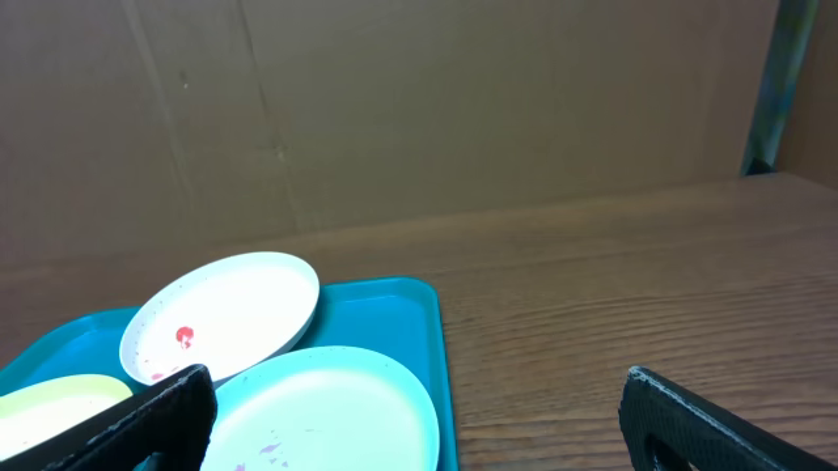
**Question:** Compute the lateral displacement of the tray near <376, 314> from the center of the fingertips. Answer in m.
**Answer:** Left by 0.041 meters.

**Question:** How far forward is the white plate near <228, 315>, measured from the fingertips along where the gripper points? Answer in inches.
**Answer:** 11.4 inches.

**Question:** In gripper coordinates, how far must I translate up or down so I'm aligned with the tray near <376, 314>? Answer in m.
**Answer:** Down by 0.178 meters.

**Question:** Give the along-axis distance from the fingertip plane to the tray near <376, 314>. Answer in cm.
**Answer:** 27.9 centimeters.

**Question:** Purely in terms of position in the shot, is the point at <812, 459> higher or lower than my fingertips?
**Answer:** Lower.

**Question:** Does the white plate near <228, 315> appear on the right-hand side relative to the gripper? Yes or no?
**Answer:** No.

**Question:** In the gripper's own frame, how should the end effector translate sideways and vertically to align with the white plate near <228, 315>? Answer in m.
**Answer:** Left by 0.195 meters, down by 0.188 meters.

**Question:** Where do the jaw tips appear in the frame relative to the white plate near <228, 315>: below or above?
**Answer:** Below.

